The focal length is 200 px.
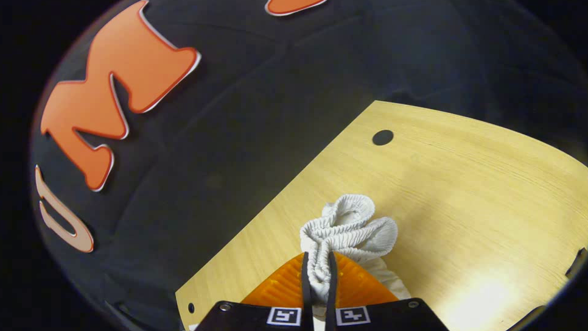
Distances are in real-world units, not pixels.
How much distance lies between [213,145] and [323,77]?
0.920 feet

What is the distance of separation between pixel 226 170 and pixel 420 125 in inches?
15.47

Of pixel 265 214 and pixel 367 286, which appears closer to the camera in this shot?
pixel 367 286

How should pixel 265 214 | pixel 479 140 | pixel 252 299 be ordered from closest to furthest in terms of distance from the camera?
pixel 252 299
pixel 479 140
pixel 265 214

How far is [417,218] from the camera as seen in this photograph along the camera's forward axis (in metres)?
0.195

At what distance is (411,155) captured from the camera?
26.1 centimetres

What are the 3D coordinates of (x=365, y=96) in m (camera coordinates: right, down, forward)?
(0.170, -0.194, 0.426)

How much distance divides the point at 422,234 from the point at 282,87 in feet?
1.213

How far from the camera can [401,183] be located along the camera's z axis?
24.4 centimetres

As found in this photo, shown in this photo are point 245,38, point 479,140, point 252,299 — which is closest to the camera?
point 252,299

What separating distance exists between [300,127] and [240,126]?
0.413ft

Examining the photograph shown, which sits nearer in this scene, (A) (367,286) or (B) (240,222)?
(A) (367,286)

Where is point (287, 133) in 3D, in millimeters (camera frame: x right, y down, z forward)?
(-15, -75, 406)

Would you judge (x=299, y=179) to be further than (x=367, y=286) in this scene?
Yes

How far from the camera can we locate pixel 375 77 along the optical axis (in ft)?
1.349

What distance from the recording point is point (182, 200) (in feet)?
1.261

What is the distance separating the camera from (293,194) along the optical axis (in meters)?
0.395

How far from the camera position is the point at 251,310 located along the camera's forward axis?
62mm

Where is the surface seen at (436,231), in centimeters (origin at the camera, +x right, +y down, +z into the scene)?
(15.9, 8.5, 16.6)

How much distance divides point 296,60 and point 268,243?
41.2 cm

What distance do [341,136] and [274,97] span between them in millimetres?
176

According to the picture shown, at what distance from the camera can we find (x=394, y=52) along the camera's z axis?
0.386 metres

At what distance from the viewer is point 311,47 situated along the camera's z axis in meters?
0.342
